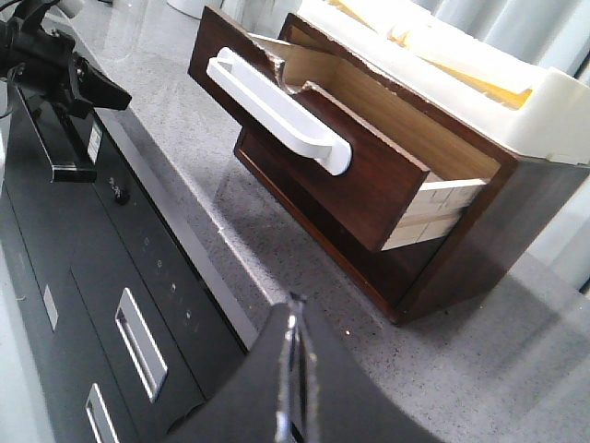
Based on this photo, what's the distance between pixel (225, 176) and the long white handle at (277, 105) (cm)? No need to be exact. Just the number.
21
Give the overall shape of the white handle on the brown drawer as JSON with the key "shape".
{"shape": "long bar with rounded ends"}
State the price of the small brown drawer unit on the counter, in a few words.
Can't tell from the photo
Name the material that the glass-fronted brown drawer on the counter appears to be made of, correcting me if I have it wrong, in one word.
Wood
